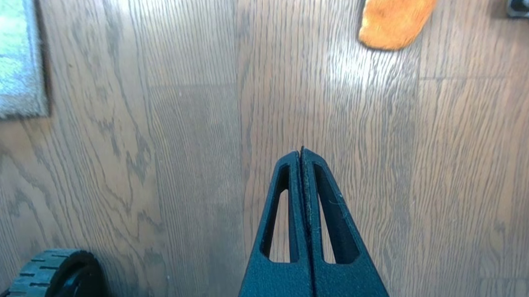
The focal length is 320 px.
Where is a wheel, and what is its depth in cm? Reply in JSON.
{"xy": [64, 267], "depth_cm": 44.5}
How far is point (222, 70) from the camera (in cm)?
45.0
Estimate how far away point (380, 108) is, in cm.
45.4
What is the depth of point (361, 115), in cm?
45.7
